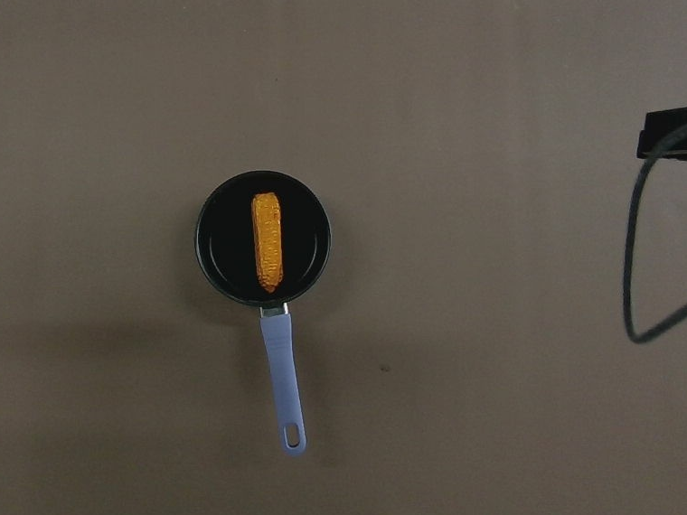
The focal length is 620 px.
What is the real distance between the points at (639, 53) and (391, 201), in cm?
43.5
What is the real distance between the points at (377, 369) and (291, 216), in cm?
24.2
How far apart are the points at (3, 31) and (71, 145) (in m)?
0.200
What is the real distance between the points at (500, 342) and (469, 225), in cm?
16.7
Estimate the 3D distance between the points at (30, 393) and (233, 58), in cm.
54.7
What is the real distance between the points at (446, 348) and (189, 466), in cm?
38.3
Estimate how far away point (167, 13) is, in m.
0.922
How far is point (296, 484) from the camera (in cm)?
82.7
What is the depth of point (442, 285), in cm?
86.6
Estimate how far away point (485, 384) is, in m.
0.849
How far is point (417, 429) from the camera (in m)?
0.844
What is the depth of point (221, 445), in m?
0.832
